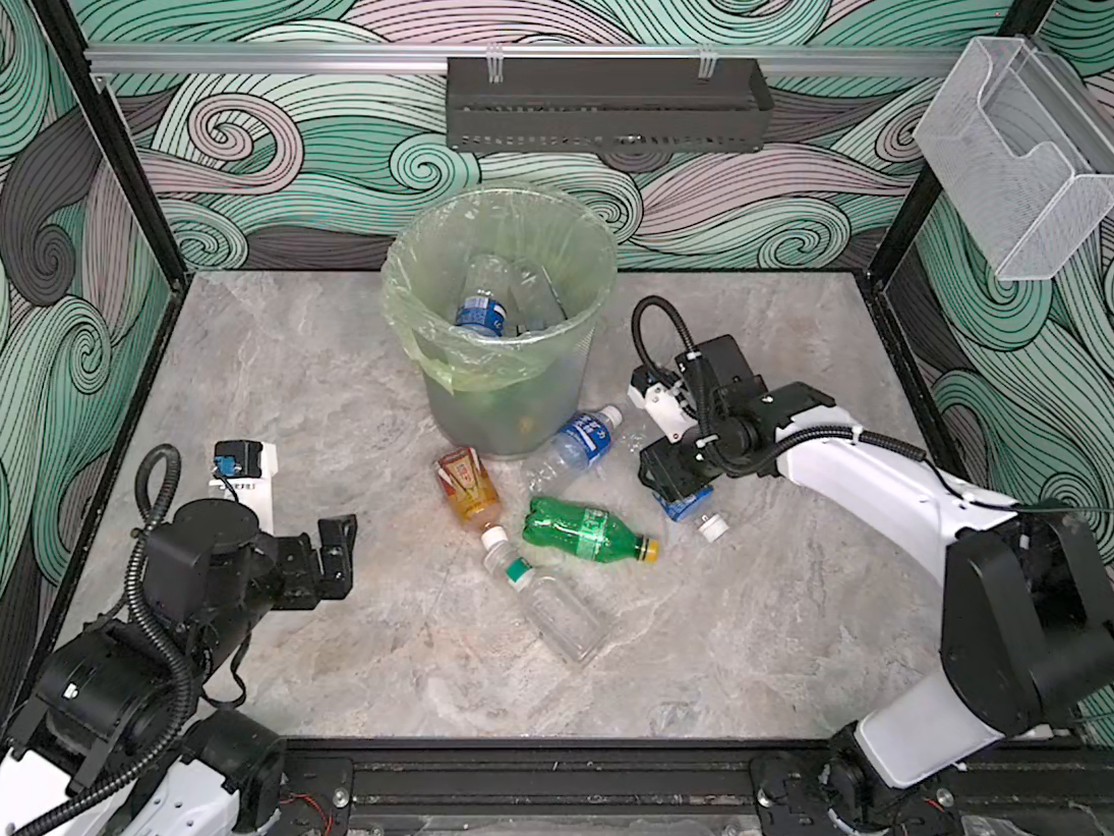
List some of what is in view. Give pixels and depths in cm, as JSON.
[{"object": "orange juice bottle", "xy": [474, 495], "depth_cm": 91.3}, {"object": "clear empty bottle white cap", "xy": [554, 610], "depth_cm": 88.3}]
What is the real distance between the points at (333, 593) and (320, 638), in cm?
27.4
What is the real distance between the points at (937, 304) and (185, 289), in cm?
119.6
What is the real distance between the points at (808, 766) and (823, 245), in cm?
79.4
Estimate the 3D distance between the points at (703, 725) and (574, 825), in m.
0.17
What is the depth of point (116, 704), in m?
0.44
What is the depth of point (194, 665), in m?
0.48
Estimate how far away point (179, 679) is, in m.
0.47
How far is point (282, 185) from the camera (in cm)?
115.1
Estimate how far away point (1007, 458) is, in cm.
97.7
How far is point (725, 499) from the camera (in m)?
0.97
